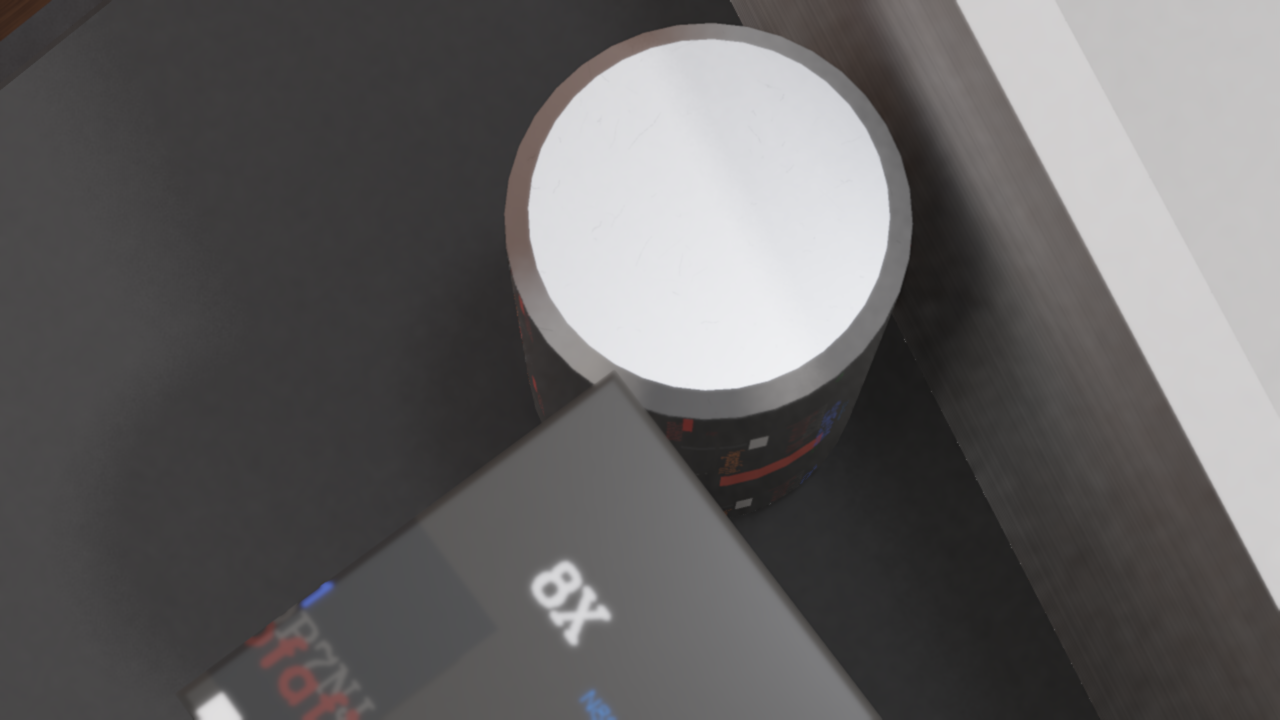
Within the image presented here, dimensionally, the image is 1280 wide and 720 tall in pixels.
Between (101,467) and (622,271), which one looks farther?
(101,467)

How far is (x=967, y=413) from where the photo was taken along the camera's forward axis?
1.888ft

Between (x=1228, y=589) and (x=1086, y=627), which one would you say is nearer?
(x=1228, y=589)

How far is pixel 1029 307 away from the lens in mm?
484

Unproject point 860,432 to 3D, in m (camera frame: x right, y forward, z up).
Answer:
(0.044, 0.599, -0.014)

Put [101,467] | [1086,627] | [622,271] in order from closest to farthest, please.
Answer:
[622,271] < [1086,627] < [101,467]

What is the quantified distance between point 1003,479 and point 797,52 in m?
0.117

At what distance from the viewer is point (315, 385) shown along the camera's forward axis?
1.971ft

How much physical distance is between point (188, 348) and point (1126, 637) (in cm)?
19.7

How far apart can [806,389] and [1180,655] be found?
3.06 inches

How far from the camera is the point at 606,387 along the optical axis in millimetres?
293

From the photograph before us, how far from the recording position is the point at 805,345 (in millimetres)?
478

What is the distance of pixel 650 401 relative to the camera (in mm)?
479

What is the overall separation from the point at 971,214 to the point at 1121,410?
5.2 cm

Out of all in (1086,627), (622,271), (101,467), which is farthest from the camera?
(101,467)

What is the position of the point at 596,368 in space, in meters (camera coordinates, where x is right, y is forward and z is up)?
(-0.007, 0.479, -0.001)

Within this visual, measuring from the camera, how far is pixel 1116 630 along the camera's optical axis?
0.535m

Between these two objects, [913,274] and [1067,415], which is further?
[913,274]

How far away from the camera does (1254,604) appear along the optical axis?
43.4 centimetres

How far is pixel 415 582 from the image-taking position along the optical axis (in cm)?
28.9

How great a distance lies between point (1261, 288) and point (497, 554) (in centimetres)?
34.3

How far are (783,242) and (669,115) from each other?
0.028 metres

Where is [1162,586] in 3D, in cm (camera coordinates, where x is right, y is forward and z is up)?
(8.4, 48.4, -3.7)
